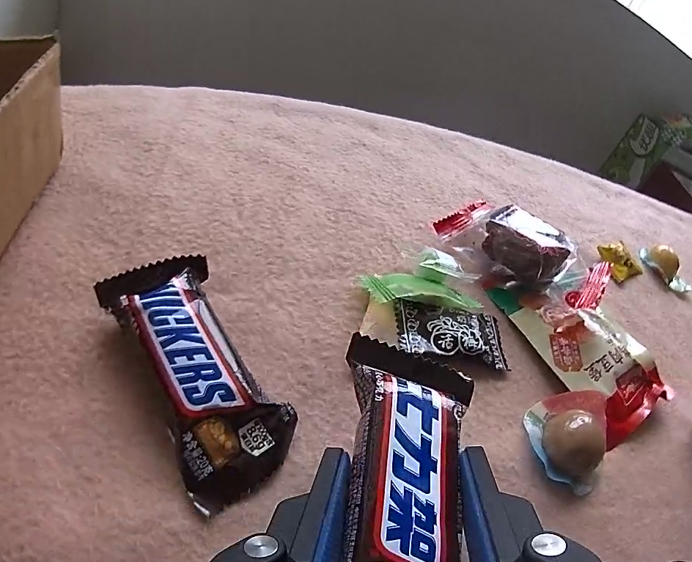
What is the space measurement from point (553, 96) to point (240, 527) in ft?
2.90

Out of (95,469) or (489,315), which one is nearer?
(95,469)

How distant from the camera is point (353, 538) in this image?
0.09 metres

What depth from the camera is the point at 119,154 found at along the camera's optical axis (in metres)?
0.20

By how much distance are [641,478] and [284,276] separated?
0.585 feet

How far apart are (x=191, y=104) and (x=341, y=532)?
0.25 m

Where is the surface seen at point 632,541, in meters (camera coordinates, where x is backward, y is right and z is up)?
(-0.130, 0.113, -0.102)

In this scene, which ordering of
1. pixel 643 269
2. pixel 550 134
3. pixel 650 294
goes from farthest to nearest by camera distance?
pixel 550 134, pixel 643 269, pixel 650 294

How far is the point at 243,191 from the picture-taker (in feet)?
0.68

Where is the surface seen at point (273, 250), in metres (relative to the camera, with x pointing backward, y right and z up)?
(-0.186, -0.030, 0.013)

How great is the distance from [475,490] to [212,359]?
81 millimetres

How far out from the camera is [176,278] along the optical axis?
0.14 m

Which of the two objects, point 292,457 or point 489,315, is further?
point 489,315

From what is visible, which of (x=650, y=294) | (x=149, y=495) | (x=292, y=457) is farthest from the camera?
(x=650, y=294)

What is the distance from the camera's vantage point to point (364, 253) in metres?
0.20

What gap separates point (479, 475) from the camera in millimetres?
91

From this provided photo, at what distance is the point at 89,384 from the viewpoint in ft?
0.41

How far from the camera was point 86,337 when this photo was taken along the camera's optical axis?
0.445 ft

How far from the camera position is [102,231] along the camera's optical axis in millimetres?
168

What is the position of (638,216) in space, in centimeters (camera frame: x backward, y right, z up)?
(-34.2, 25.9, 6.7)

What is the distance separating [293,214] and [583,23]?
0.76 meters

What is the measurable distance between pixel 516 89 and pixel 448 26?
191 mm

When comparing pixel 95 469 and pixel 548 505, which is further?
pixel 548 505
